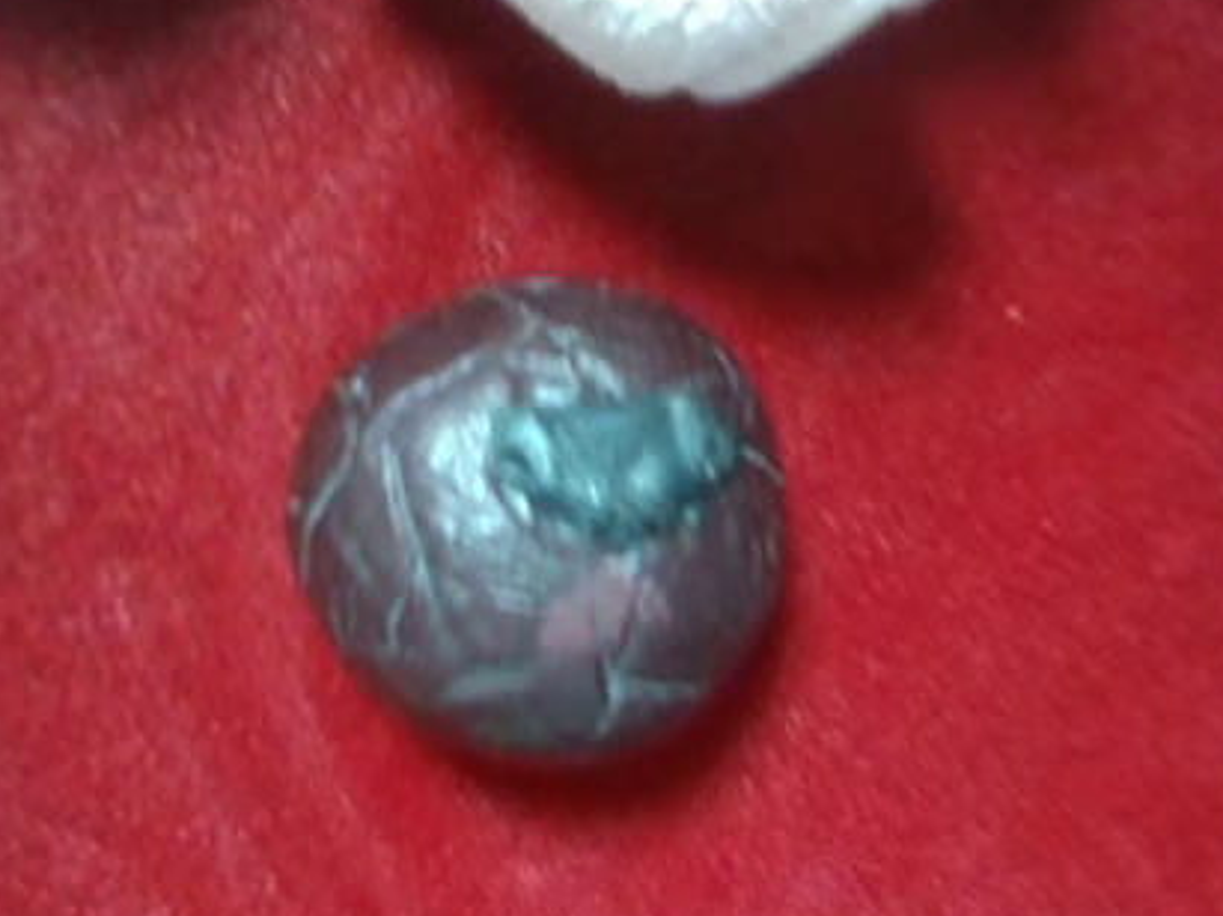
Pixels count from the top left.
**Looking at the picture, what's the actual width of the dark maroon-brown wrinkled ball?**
~2.3 inches

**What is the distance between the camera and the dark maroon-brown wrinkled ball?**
~7.8 inches

